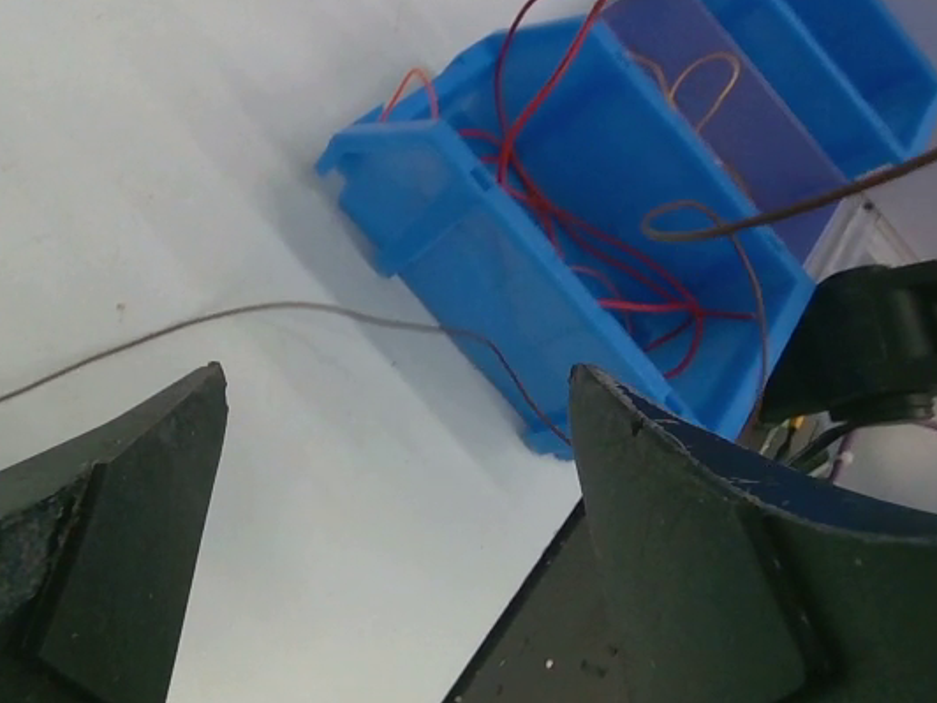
If the end effector travels 0.4 metres straight along where it's pointed, does it stop short of the blue bin at 604,147?
Answer:
No
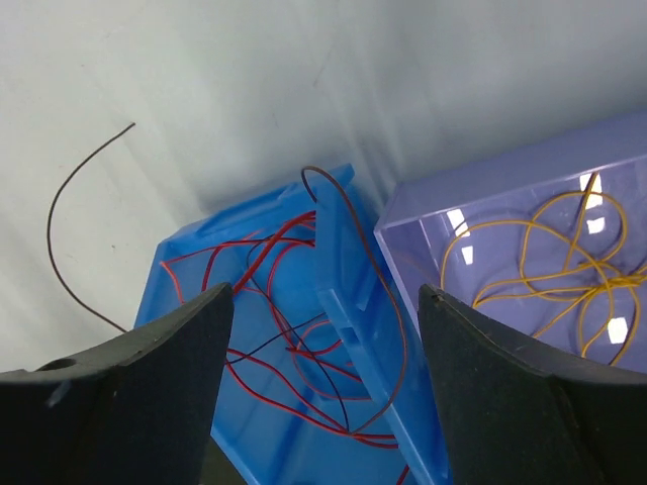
If the end effector travels 0.086 metres straight along where it's pointed, does it stop short of the purple bin at 432,209?
Answer:
No
